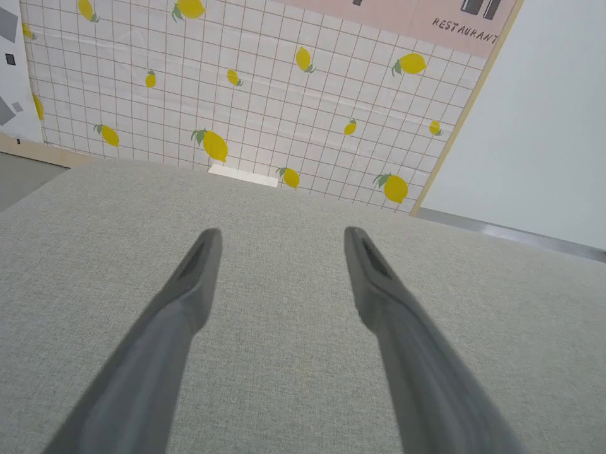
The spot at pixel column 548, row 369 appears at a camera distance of 299 millimetres.
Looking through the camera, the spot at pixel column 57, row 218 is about 306 millimetres away.
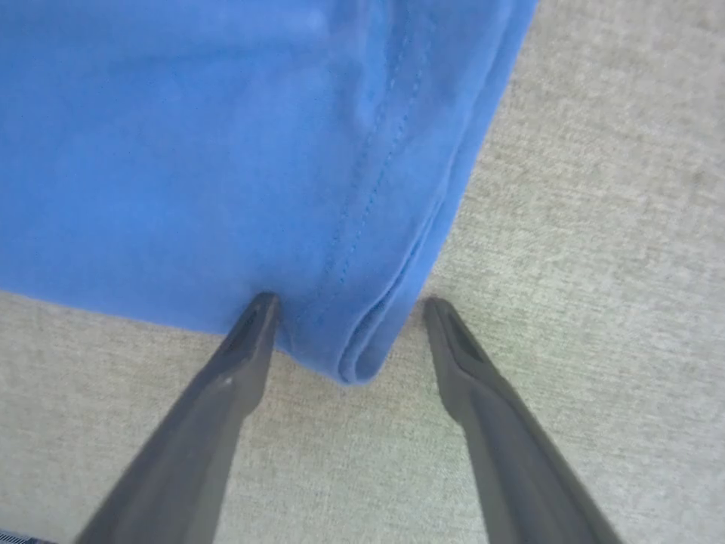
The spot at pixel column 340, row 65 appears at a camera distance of 78 millimetres.
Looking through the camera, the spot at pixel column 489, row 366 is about 82 millimetres away.
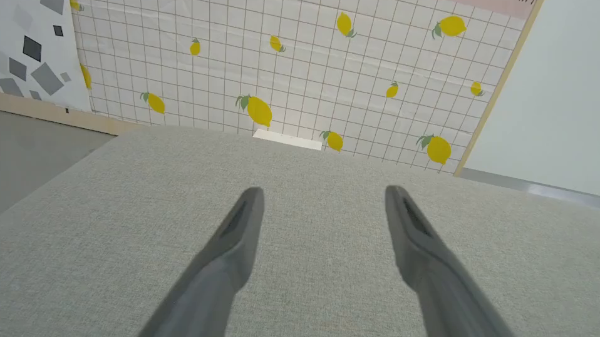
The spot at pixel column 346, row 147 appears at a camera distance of 1008 millimetres.
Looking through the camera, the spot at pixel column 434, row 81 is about 876 millimetres away.
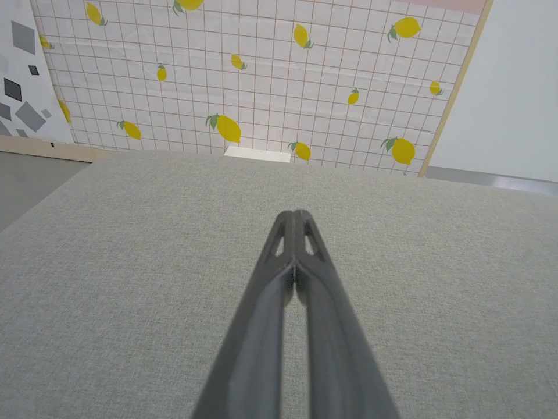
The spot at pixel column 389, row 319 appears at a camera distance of 236 millimetres.
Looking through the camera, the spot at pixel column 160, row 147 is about 1031 millimetres away.
